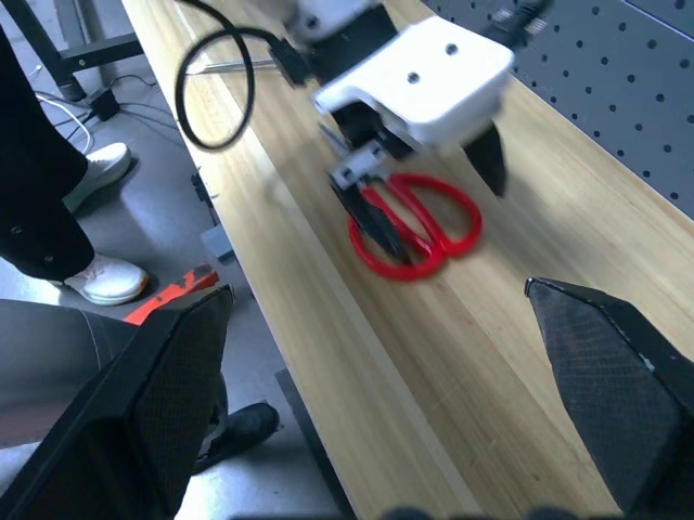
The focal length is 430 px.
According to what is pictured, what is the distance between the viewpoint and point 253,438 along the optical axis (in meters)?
0.837

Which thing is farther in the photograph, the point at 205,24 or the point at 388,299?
the point at 205,24

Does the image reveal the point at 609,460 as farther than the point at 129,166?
No

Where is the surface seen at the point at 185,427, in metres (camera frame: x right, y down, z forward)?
(-0.028, 0.030, 0.076)

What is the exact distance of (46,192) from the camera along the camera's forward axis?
87.1 centimetres

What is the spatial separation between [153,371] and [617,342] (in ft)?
0.249

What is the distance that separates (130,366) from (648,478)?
0.082m

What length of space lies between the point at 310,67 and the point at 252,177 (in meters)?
0.124

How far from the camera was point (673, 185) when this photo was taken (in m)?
0.297

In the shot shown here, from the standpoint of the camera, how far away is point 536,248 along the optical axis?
11.17 inches

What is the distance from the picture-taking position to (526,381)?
9.34 inches

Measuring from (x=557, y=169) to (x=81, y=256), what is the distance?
41.19 inches

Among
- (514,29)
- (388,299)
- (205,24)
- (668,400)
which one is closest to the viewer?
(668,400)

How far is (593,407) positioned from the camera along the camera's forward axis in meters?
0.078

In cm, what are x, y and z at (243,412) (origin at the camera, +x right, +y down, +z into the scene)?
(-19.9, 30.6, 86.2)

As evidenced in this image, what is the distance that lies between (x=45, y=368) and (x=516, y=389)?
310 millimetres

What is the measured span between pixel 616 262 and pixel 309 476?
746mm

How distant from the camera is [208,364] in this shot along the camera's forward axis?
3.43 inches

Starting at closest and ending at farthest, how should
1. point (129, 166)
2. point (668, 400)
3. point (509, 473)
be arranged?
point (668, 400)
point (509, 473)
point (129, 166)

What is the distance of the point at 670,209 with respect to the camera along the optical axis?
0.987ft

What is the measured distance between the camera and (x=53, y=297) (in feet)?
3.615

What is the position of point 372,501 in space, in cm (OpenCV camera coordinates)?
(1.5, 11.8, 20.9)
